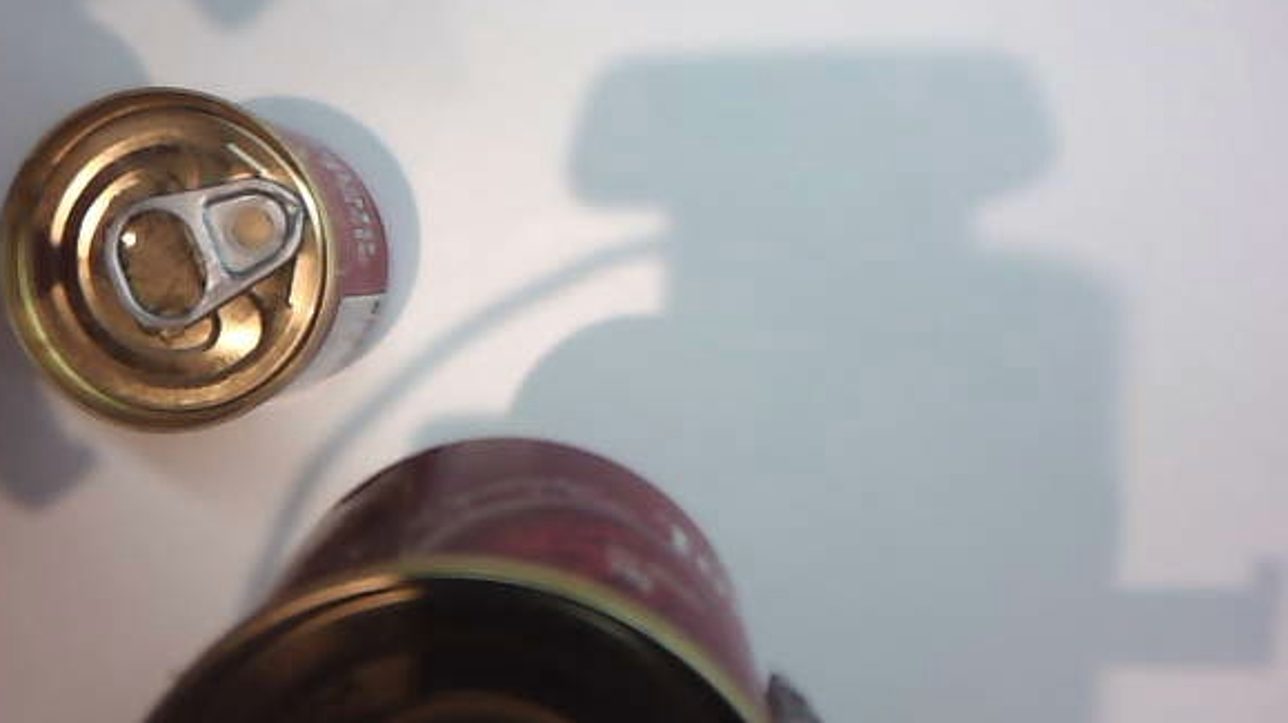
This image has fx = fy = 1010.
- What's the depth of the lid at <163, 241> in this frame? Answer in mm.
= 163
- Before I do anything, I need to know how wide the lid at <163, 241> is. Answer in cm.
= 5.3
